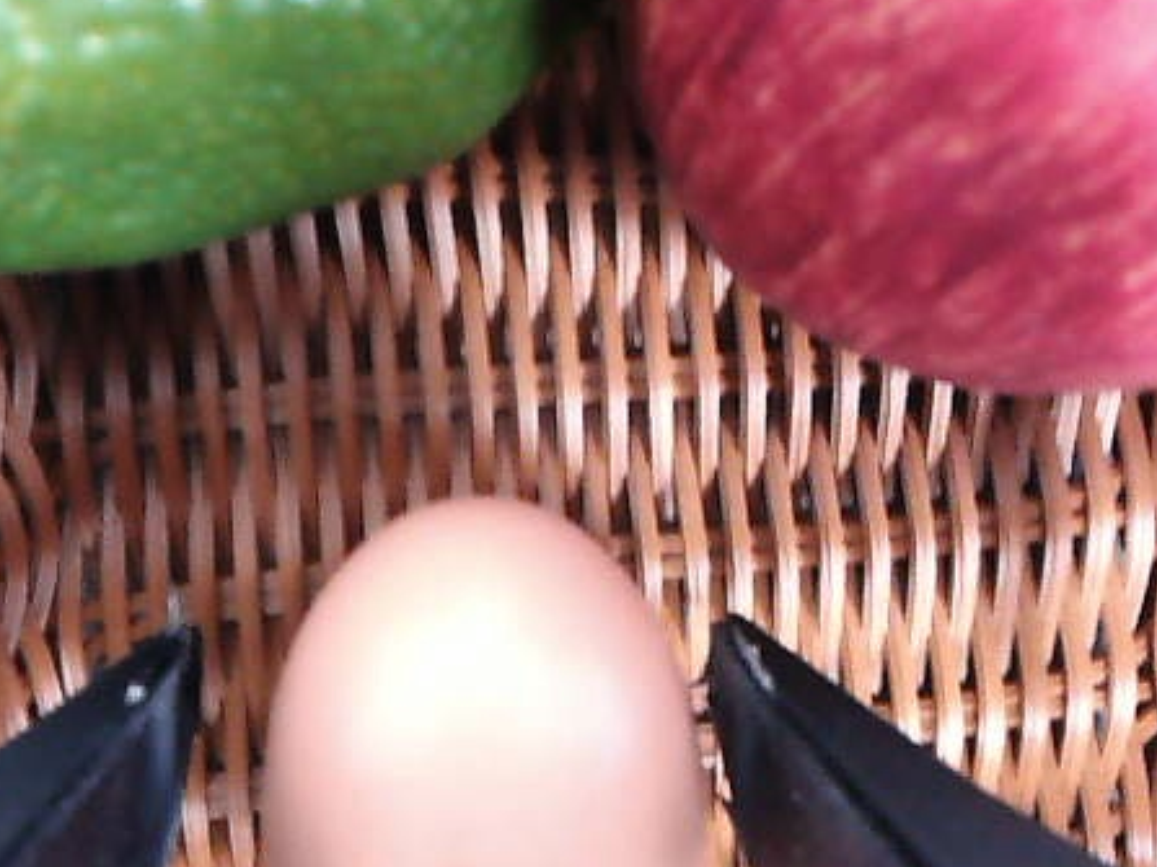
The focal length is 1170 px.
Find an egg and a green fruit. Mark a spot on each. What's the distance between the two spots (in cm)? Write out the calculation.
Egg: at (482, 777), depth ≈ 10.2 cm
Green fruit: at (53, 11), depth ≈ 8.5 cm
Difference in the image plane ≈ 6.8 cm
Depth difference = 10.2 − 8.5 = 1.7 cm
Total distance = √(difference in the image plane² + depth difference²) = √(6.8² + 1.7²) = 7.0 cm
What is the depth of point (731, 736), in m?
0.116
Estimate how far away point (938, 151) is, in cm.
7.4
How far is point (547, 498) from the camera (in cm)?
13.8
